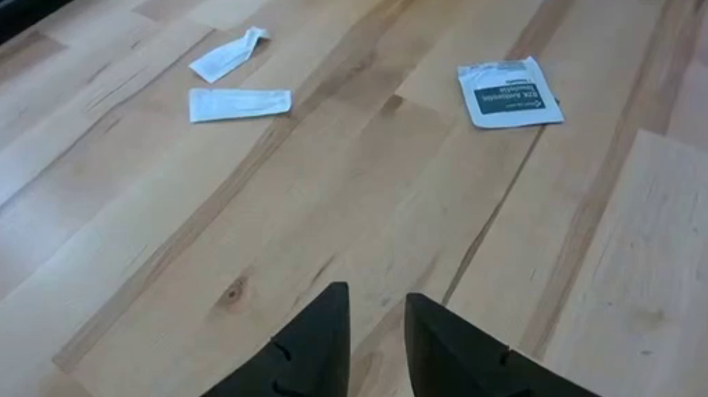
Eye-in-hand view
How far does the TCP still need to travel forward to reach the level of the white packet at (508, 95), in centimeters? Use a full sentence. In the gripper's forward direction, the gap from the tips to the white packet at (508, 95) measures 17.6 centimeters.
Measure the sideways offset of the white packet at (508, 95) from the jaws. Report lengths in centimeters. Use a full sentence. The side offset from the fingertips to the white packet at (508, 95) works out to 9.2 centimeters right.
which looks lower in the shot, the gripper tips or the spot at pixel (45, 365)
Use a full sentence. The spot at pixel (45, 365) is lower in the shot.
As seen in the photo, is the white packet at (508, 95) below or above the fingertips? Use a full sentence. The white packet at (508, 95) appears above the fingertips in the photo.
